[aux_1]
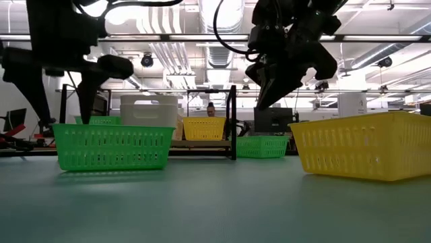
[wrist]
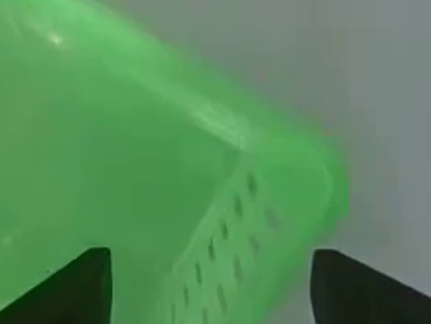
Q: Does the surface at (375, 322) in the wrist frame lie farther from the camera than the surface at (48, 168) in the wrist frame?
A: No
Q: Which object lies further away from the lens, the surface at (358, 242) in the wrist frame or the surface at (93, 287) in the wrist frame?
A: The surface at (358, 242) in the wrist frame
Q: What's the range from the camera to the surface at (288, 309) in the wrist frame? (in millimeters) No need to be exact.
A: About 186 millimeters
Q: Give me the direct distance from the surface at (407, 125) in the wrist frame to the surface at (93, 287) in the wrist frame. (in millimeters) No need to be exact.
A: About 124 millimeters
